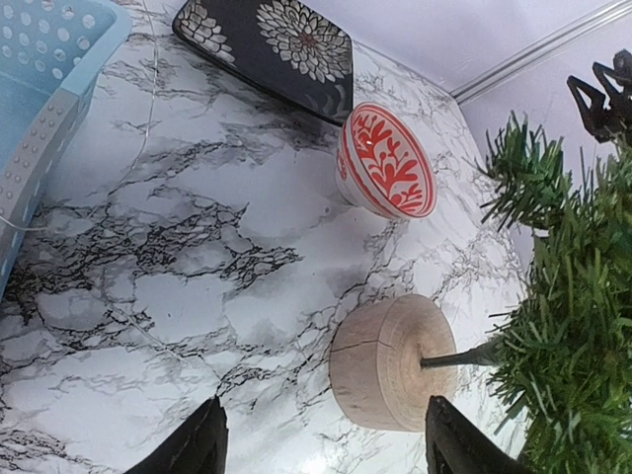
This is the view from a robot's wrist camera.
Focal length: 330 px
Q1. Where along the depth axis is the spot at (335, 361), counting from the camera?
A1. 23.5 centimeters

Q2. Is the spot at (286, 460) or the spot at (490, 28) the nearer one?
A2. the spot at (286, 460)

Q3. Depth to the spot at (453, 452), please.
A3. 6.7 centimeters

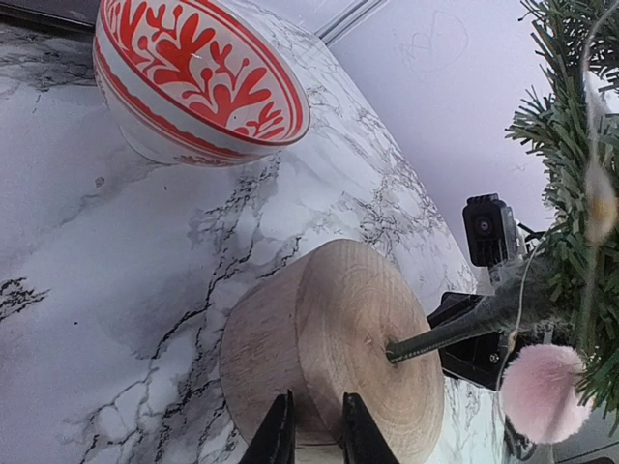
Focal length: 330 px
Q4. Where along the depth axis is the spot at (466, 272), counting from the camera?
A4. 51.1 centimeters

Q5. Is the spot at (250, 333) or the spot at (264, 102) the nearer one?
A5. the spot at (250, 333)

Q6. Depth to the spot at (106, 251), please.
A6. 10.9 centimeters

